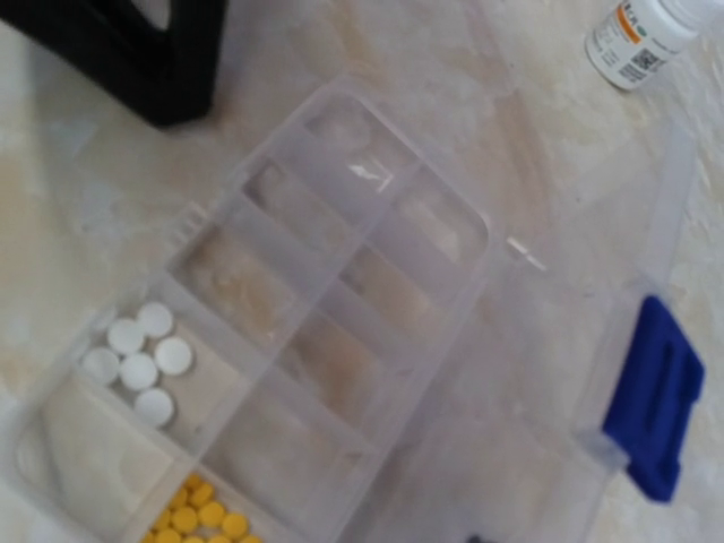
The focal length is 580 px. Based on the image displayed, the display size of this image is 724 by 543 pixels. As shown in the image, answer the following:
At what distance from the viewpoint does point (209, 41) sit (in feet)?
0.37

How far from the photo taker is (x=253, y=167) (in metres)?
0.15

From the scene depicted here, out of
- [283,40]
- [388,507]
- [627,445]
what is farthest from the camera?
[283,40]

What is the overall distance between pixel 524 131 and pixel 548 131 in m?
0.01

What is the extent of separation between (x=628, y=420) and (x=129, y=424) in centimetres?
10.0

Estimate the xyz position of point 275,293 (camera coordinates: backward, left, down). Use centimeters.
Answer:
(-14.4, 2.0, 0.5)

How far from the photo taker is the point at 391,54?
0.18 metres

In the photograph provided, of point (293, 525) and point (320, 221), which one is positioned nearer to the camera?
point (293, 525)

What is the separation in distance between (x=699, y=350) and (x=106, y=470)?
0.22 metres

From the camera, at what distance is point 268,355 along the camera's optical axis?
138 mm

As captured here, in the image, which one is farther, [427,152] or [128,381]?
[427,152]

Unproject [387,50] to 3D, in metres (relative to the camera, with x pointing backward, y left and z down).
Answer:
(-0.185, -0.010, -0.074)

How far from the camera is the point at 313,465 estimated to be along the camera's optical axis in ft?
0.44

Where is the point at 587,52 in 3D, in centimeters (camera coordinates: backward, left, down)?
(-23.9, -10.4, -9.8)

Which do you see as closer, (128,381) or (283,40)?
(128,381)

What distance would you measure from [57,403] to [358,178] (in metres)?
0.10

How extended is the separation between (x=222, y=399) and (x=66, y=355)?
37 millimetres

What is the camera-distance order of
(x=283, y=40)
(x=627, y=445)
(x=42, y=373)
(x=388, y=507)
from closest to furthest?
1. (x=627, y=445)
2. (x=42, y=373)
3. (x=388, y=507)
4. (x=283, y=40)

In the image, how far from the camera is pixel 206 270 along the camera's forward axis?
0.450 feet

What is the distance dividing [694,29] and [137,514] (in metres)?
0.26

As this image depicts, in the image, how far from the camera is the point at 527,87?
0.21 metres

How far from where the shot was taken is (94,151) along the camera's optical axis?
0.436 feet

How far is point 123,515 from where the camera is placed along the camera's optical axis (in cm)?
11.3
